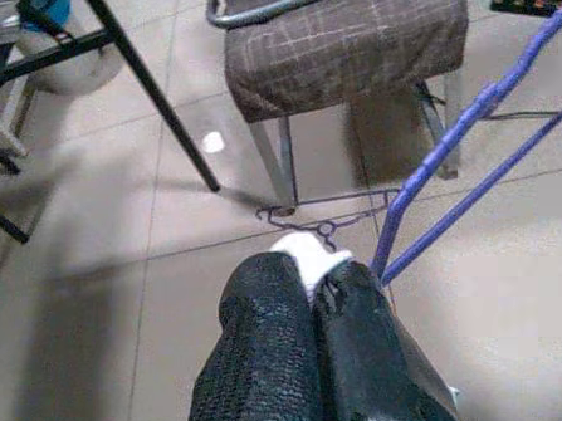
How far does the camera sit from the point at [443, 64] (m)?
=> 0.871 m
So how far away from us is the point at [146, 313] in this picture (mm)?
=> 1131 mm
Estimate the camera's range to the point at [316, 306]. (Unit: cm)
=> 7.7 cm
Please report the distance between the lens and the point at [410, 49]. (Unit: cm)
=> 84.4 cm
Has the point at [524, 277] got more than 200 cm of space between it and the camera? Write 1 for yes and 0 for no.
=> 0
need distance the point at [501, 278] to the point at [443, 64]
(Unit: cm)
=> 39.2 cm
